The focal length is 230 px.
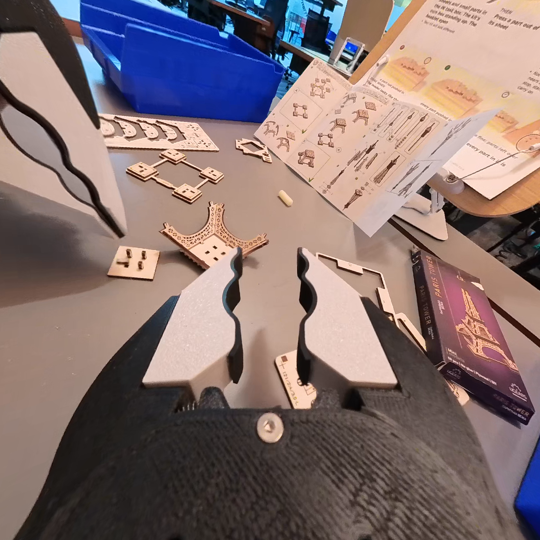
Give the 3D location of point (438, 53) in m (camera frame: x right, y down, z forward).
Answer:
(0.238, -0.305, 0.320)

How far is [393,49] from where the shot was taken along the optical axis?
35.8 centimetres

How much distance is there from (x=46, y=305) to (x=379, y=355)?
0.201m

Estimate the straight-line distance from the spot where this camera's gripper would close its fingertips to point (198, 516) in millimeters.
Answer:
128

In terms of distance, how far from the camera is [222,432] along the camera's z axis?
0.160ft

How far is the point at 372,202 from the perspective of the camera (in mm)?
332

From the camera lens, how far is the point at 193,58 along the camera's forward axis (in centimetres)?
34.1

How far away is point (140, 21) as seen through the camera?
16.50 inches

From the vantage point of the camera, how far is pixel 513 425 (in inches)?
8.05

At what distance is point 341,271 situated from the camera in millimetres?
268

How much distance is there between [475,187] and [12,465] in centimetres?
44.2

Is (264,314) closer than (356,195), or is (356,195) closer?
(264,314)

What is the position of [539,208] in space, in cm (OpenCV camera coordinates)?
(131.2, -29.8, 110.5)

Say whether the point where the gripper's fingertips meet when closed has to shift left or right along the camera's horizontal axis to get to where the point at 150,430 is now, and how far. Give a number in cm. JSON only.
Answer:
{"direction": "left", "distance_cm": 2.6}

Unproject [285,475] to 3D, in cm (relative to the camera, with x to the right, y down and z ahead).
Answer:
(0.3, 3.9, 4.3)

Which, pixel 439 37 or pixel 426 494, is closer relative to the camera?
pixel 426 494

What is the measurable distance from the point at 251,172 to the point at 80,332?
295 millimetres

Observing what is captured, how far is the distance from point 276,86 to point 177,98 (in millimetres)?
202

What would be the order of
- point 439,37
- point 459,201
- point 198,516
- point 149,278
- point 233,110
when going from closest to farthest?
point 198,516 < point 149,278 < point 459,201 < point 439,37 < point 233,110

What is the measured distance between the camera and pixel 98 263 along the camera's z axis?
18.1 centimetres

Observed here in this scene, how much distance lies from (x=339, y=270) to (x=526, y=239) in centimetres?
351.0

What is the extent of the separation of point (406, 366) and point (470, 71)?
0.430 m

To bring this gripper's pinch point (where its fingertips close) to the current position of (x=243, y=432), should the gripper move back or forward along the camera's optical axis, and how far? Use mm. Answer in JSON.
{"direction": "back", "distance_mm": 104}

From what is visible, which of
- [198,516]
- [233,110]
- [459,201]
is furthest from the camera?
[233,110]

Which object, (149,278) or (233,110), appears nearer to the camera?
(149,278)

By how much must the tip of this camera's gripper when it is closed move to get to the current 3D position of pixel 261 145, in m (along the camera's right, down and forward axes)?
(-0.015, -0.212, 0.261)

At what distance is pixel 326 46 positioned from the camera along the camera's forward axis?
11.427ft
